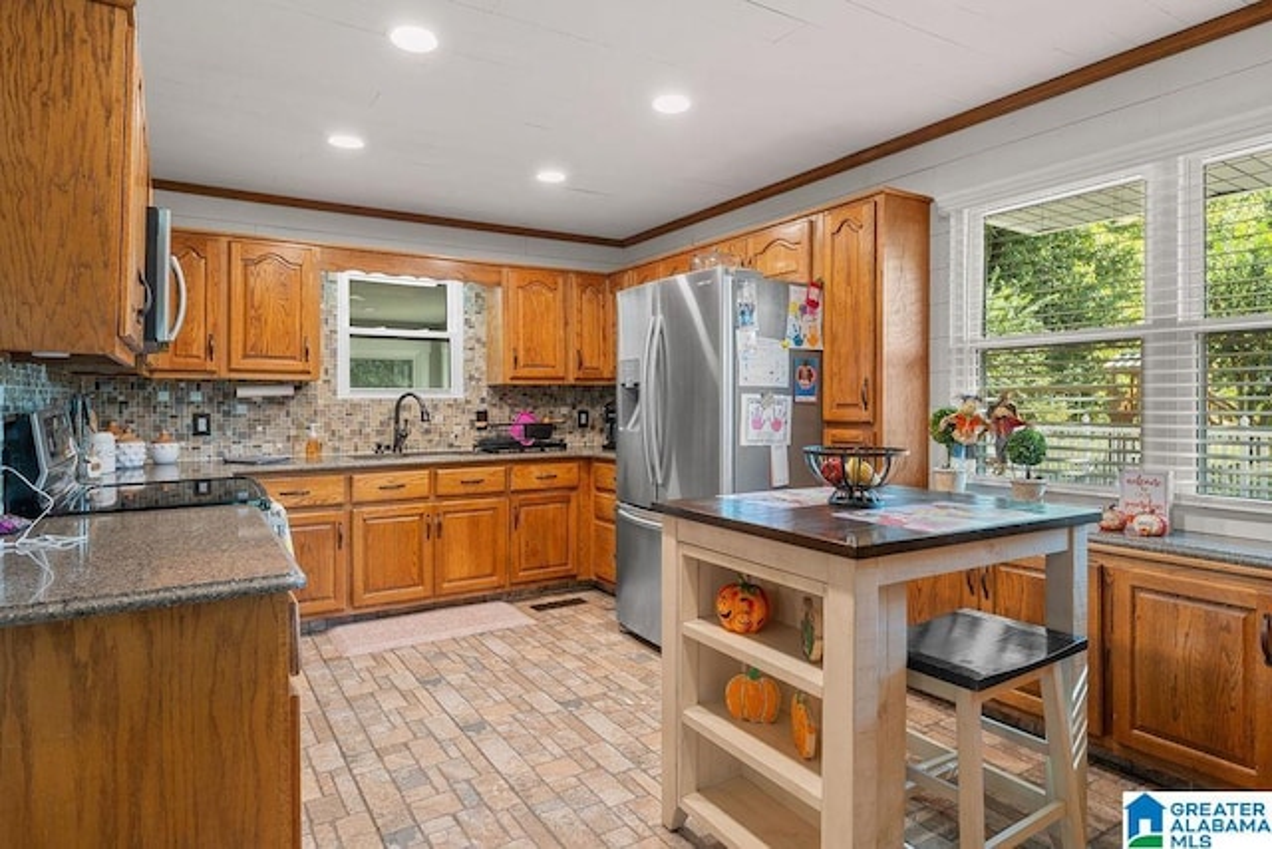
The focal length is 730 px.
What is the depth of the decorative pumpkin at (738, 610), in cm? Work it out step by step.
Endpoints: (742, 578), (742, 635)
Physical span ≈ 16.1 cm
Apparent span = 635 - 578 = 57 px
Distance from the camera = focal length * physical span / apparent span = 730 * 16.1 / 57 = 206.2 cm
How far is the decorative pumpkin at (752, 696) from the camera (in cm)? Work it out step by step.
Endpoints: (724, 696), (781, 696)
Physical span ≈ 16.5 cm
Apparent span = 781 - 724 = 57 px
Distance from the camera = focal length * physical span / apparent span = 730 * 16.5 / 57 = 211.3 cm
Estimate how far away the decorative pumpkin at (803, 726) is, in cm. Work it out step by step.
Endpoints: (799, 693), (808, 760)
Physical span ≈ 17.7 cm
Apparent span = sqrt((808 - 799)^2 + (760 - 693)^2) = 68 px
Distance from the camera = focal length * physical span / apparent span = 730 * 17.7 / 68 = 190.0 cm
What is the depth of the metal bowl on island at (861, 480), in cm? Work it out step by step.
Endpoints: (803, 452), (906, 454)
Physical span ≈ 30.1 cm
Apparent span = sqrt((906 - 803)^2 + (454 - 452)^2) = 103 px
Distance from the camera = focal length * physical span / apparent span = 730 * 30.1 / 103 = 213.3 cm
